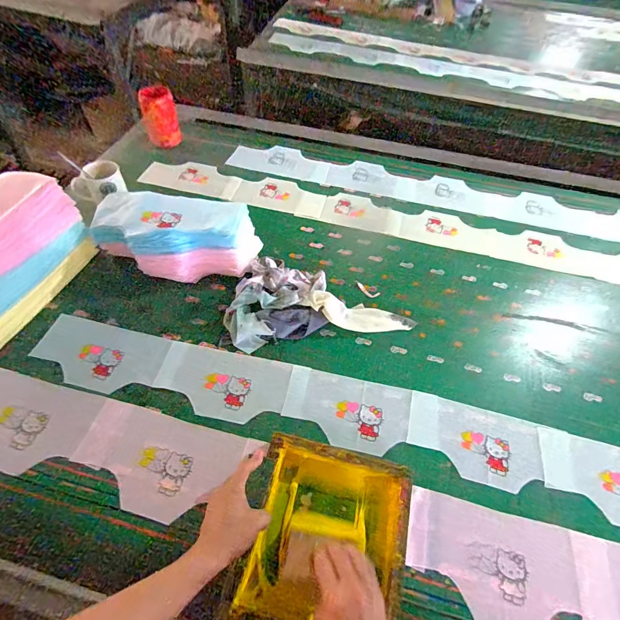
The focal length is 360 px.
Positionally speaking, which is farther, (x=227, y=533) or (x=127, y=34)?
(x=127, y=34)

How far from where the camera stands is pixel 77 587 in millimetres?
459

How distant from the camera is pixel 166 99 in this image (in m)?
1.053

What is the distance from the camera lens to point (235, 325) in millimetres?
747

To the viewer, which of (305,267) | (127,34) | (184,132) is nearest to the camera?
(305,267)

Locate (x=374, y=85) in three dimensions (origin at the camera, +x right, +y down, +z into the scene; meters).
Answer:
(0.272, -0.942, 1.533)

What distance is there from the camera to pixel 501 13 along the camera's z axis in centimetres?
180.3

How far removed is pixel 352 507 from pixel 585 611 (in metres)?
0.344

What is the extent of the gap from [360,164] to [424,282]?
1.565 feet

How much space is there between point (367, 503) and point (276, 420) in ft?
0.665

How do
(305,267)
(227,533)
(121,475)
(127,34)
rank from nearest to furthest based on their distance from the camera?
(227,533) < (121,475) < (305,267) < (127,34)

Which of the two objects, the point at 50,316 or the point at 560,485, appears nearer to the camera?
the point at 560,485

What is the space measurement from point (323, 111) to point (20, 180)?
4.210ft

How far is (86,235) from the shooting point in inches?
31.58

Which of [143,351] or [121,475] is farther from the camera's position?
[143,351]

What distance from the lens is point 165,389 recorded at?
68.5 cm

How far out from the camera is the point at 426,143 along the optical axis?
5.364 ft

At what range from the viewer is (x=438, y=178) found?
3.593 feet

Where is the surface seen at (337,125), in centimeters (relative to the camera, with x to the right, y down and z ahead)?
(12.6, -83.8, 165.5)

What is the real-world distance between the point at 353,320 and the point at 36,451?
60.5cm

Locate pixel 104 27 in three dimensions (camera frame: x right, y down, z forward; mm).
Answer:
(-965, -1329, 1715)

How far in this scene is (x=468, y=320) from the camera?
79.9 cm

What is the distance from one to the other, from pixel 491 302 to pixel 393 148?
1057 millimetres
